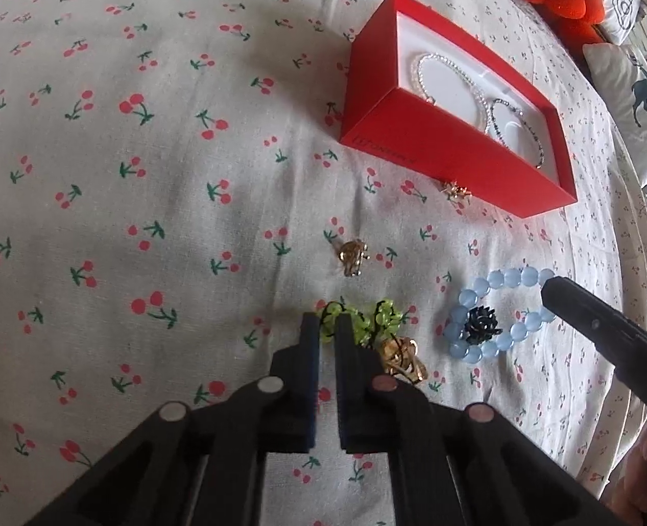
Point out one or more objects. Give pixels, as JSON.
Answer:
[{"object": "blue bead bracelet", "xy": [497, 316]}]

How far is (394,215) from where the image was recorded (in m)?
0.17

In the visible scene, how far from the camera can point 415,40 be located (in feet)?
0.50

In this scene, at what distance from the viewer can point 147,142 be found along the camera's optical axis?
0.11 metres

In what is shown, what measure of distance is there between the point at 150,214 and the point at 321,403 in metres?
0.11

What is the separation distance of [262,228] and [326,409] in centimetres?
8.4

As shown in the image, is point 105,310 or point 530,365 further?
point 530,365

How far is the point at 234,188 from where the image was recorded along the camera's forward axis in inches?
5.03

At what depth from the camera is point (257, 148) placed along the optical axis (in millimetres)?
135

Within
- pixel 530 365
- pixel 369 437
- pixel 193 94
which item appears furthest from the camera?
pixel 530 365

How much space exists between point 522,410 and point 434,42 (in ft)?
0.85

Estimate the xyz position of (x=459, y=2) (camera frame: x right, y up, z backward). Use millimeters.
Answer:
(153, 287, -235)

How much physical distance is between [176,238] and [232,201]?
0.03 m

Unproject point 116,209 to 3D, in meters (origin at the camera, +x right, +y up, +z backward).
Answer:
(-0.082, 0.020, -0.103)

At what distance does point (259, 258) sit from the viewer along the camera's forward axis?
0.13 m

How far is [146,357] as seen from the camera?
103mm

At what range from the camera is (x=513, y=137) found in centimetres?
18.4

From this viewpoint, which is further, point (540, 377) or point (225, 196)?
point (540, 377)
